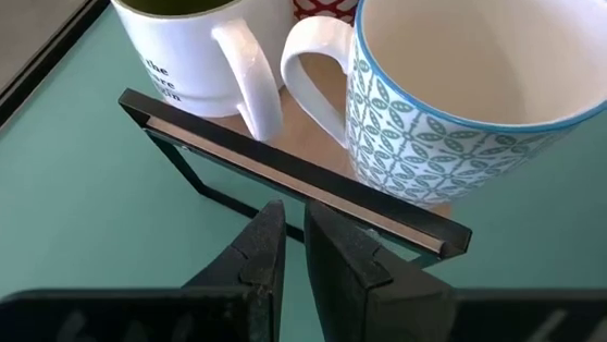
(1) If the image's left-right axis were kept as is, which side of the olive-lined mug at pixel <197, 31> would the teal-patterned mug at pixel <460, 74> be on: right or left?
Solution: right
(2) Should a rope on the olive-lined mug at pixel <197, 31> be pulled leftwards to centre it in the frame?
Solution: no
